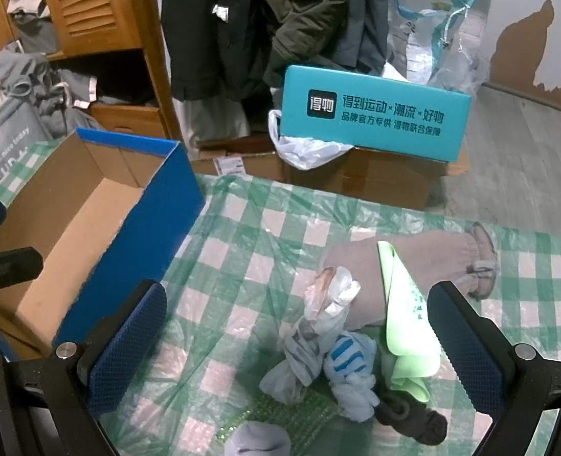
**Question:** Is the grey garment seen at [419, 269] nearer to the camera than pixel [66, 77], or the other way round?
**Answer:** The grey garment seen at [419, 269], it seems.

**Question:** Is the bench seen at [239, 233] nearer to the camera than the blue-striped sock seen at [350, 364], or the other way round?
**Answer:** The blue-striped sock, it seems.

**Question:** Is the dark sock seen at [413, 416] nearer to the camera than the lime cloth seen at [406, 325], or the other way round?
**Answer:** The dark sock, it seems.

